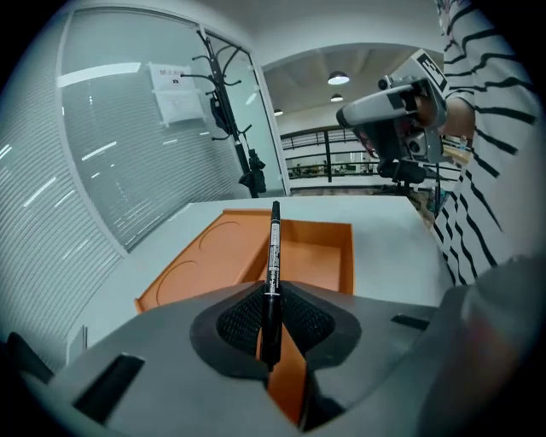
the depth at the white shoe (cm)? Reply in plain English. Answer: I can't spot any white shoe.
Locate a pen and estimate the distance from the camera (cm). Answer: (273,243), 12.6 cm
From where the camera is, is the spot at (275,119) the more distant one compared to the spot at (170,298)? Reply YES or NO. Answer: YES
